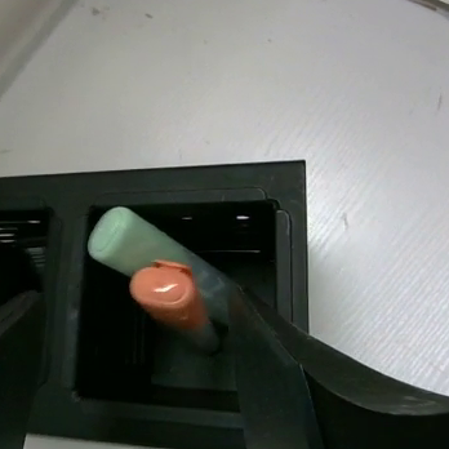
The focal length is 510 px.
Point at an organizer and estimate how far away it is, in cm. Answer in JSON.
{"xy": [244, 217], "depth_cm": 21.1}
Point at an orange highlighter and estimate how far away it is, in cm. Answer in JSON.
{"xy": [164, 288], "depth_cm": 17.9}
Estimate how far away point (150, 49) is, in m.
0.37
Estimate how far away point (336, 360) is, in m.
0.09
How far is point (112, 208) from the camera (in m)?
0.21
